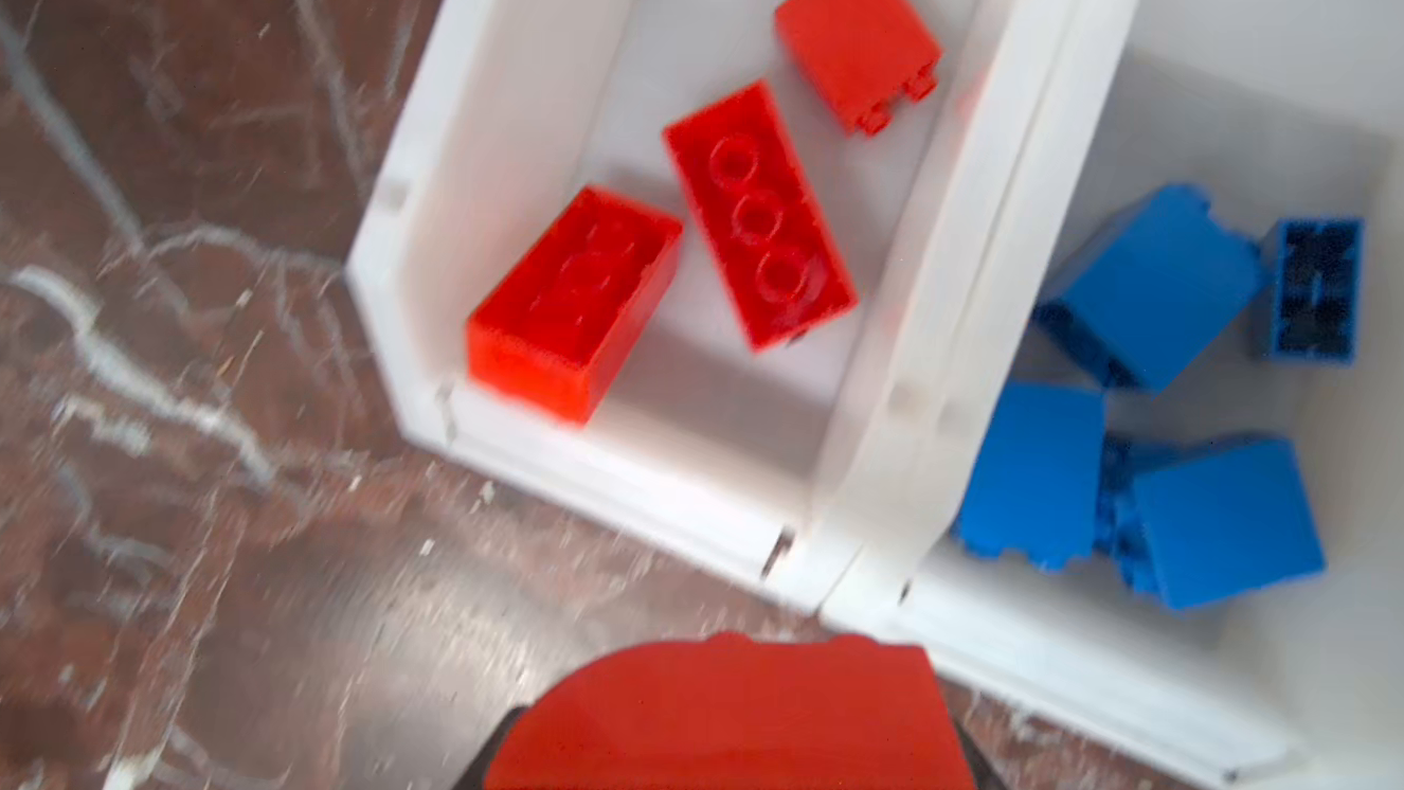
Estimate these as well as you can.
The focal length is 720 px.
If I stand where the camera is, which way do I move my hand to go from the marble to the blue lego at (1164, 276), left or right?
right
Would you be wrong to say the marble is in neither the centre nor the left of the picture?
yes
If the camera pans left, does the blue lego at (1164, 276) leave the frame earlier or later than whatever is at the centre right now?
earlier
